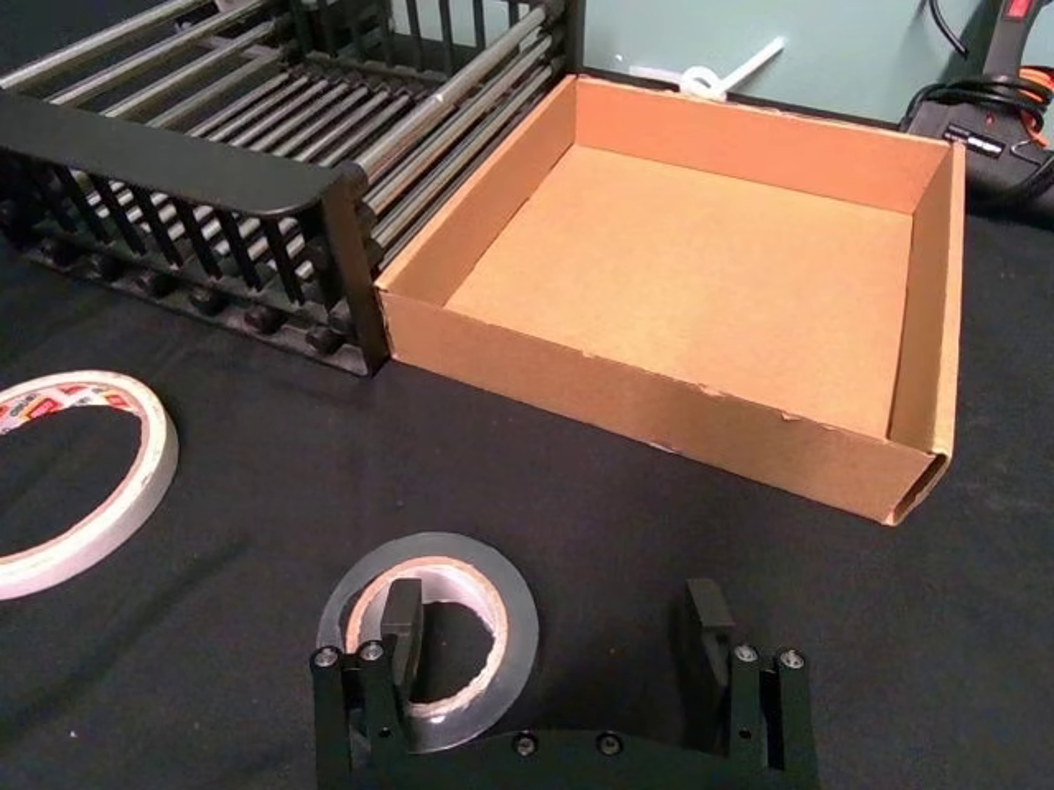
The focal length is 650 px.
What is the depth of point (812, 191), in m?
0.35
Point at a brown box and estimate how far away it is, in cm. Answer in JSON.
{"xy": [718, 283], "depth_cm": 30.1}
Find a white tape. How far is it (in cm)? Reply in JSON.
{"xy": [93, 539], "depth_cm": 21.1}
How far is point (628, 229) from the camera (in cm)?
33.0
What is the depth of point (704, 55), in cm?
42.4
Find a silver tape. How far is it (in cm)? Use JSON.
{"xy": [463, 571], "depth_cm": 19.7}
